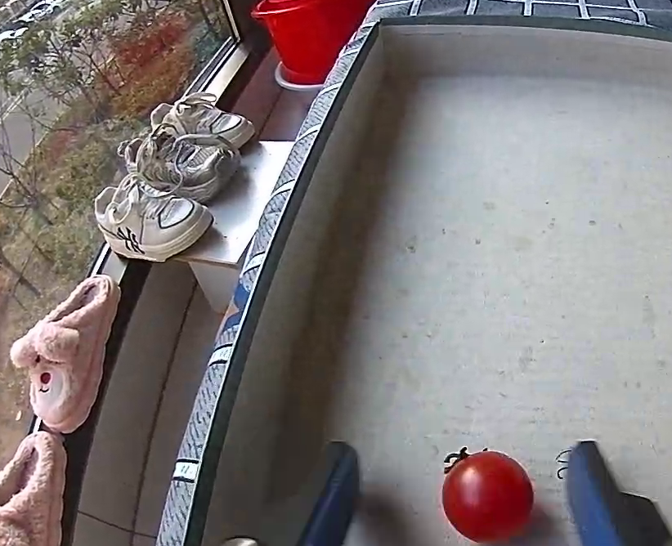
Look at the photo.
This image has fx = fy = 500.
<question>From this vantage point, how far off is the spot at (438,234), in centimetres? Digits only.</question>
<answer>18</answer>
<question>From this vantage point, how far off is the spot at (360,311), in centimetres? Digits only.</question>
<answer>16</answer>
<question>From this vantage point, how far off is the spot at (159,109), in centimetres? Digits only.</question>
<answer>93</answer>
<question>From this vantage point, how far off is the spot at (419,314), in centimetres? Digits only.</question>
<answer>16</answer>
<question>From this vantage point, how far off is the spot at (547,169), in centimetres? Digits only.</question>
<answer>19</answer>
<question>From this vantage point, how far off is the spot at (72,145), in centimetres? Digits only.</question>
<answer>94</answer>
